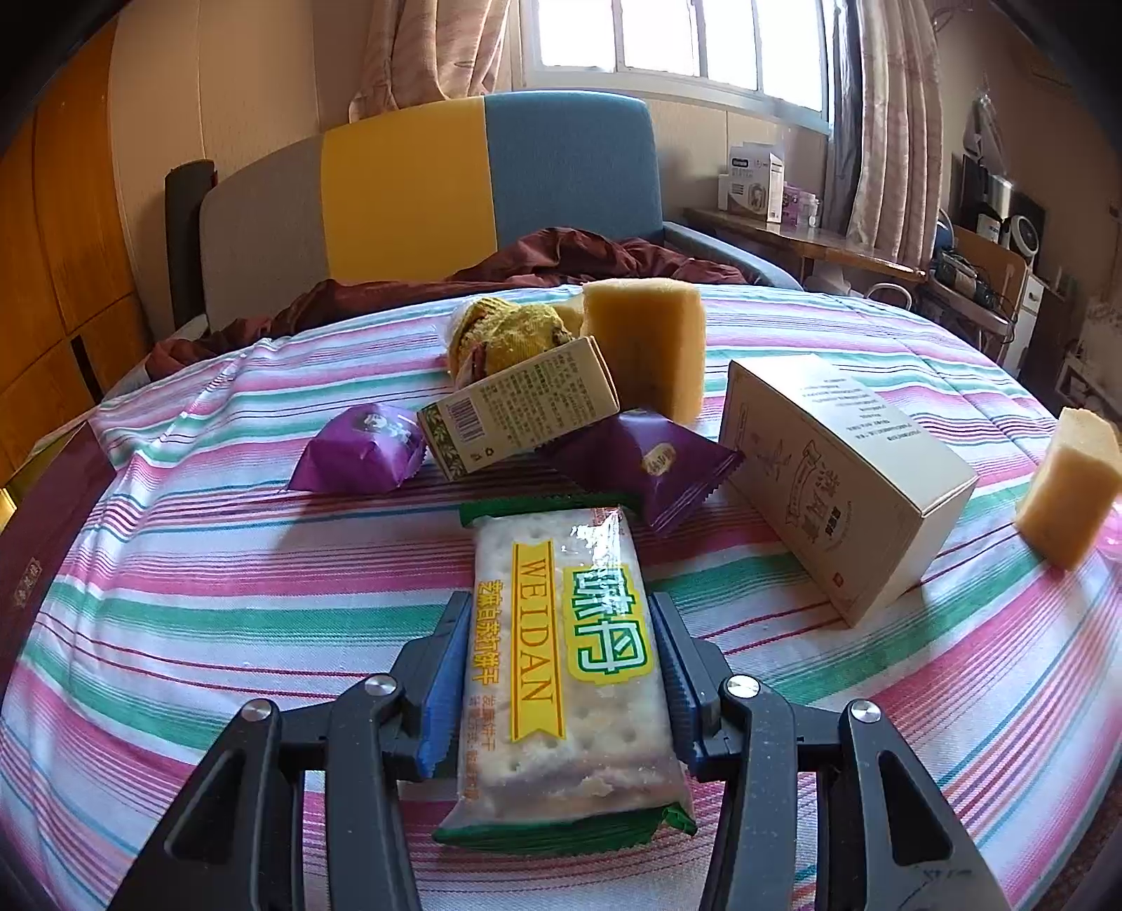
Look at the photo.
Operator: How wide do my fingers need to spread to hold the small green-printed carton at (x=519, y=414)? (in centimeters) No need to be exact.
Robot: approximately 3 centimeters
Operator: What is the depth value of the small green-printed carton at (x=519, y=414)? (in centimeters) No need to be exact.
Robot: approximately 15 centimeters
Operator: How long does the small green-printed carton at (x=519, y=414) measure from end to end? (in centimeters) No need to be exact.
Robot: approximately 7 centimeters
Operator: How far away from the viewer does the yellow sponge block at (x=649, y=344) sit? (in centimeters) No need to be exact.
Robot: approximately 18 centimeters
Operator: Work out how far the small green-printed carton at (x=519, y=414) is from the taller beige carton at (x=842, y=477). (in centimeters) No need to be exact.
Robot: approximately 11 centimeters
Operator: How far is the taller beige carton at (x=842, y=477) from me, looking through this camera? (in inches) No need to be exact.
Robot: approximately 4 inches
